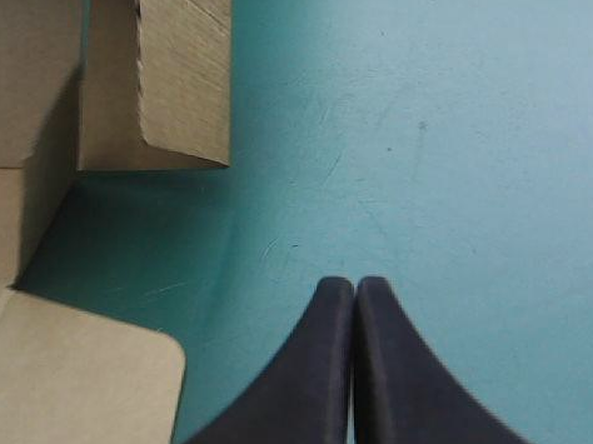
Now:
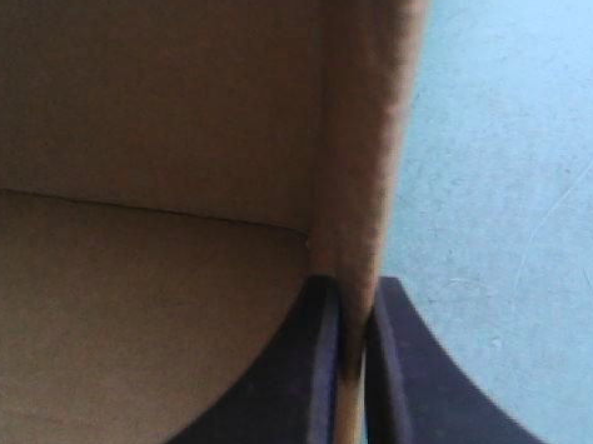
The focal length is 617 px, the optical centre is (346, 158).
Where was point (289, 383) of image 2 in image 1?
on the gripper
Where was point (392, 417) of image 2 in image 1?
on the gripper
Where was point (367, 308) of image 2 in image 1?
on the gripper
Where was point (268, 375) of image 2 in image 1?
on the gripper
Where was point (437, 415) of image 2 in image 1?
on the gripper
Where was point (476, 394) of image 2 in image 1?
on the gripper
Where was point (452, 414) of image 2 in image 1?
on the gripper
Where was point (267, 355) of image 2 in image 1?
on the gripper
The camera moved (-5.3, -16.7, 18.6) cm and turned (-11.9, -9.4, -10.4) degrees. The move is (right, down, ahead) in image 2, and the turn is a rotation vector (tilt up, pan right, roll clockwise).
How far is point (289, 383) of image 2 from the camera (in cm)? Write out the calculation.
Same point in image 1: it moves with the camera, so can't triangulate
Estimated depth ~ 8.1 cm
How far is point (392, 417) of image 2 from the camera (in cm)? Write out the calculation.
Same point in image 1: it moves with the camera, so can't triangulate
Estimated depth ~ 7.4 cm
